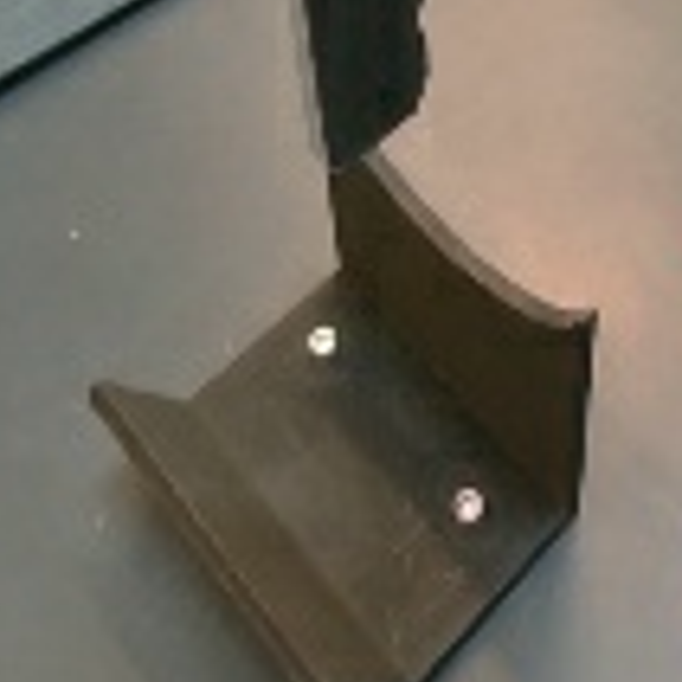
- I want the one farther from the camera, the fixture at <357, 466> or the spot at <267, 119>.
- My answer is the spot at <267, 119>.
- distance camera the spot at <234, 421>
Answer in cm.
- About 36.4 centimetres from the camera.
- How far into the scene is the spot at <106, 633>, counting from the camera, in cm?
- 33.4 centimetres.
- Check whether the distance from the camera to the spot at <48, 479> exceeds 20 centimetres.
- Yes.
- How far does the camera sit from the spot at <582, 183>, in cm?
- About 41.4 centimetres from the camera.
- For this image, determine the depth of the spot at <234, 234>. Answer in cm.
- Looks like 42.1 centimetres.
